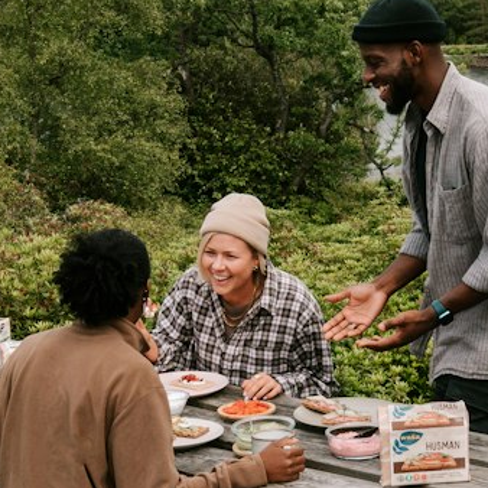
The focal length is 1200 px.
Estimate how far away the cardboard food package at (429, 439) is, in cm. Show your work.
Endpoints: (379, 444), (469, 444)
True size: about 26.0 cm
Apparent size = 469 - 379 = 90 px
Depth = focal length * true size / apparent size = 1200 * 26.0 / 90 = 346.7 cm
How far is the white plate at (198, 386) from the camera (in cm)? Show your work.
Endpoints: (160, 381), (229, 381)
True size: about 25.0 cm
Apparent size = 229 - 160 = 69 px
Depth = focal length * true size / apparent size = 1200 * 25.0 / 69 = 434.8 cm
